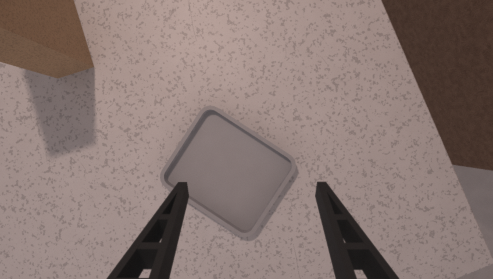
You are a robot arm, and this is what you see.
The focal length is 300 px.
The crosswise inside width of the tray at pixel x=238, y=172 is 111 mm.
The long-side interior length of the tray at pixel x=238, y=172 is 132 mm.
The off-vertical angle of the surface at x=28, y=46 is 0°.
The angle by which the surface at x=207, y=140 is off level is 0°.
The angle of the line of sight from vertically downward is 2°.
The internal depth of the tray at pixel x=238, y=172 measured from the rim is 12 mm.
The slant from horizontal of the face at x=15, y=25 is 90°.
